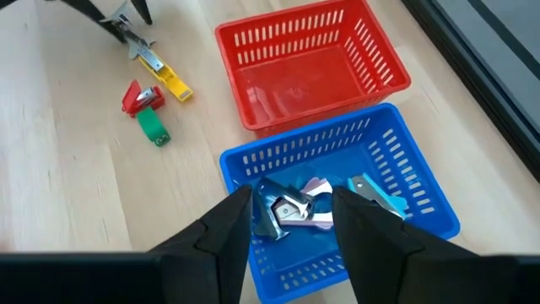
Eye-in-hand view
Input: Which way is the red stapler seen at 140,96 from the fingertips, left or right, and how far? Round it. Say it as you would aloud.
Output: Left fourteen centimetres
Input: how about the red stapler seen at 140,96, up or down from the tool axis in the gripper cam?
Output: Up
Input: how much further does the gripper need to advance to be level with the red stapler seen at 140,96
Round it. Say it as you would aloud.
Output: Eighteen centimetres
